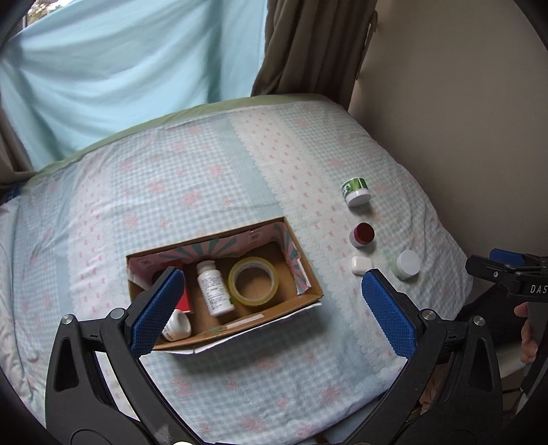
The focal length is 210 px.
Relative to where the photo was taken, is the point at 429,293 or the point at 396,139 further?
the point at 396,139

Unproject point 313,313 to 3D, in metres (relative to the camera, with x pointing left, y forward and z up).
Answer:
(-0.083, 0.399, -0.217)

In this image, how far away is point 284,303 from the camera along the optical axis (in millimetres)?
376

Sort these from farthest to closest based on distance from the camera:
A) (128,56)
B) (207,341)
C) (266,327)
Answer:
(128,56) > (266,327) > (207,341)

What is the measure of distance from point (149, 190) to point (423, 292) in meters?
0.79

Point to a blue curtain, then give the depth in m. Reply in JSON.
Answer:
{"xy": [120, 68], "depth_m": 0.542}

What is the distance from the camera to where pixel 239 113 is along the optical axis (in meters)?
0.70

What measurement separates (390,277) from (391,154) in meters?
0.66

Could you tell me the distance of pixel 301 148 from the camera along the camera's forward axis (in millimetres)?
648

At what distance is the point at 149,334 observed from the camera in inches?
2.66

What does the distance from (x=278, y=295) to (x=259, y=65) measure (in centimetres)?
100.7

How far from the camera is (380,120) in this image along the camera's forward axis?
2.807ft

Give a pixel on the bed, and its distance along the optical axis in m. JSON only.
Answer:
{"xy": [171, 178], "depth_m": 0.526}

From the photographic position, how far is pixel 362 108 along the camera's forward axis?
92.5 cm

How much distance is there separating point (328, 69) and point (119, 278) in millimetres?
1145

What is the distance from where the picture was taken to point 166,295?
3.50 inches

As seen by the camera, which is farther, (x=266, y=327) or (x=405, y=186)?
(x=405, y=186)

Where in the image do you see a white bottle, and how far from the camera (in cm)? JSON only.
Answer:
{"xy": [214, 291], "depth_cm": 35.6}

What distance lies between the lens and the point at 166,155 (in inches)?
22.16

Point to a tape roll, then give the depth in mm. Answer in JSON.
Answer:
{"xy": [253, 281], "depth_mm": 422}

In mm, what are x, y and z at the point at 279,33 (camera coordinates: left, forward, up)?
(-24, 586, 665)

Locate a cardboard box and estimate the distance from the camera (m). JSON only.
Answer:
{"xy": [310, 296], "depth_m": 0.348}
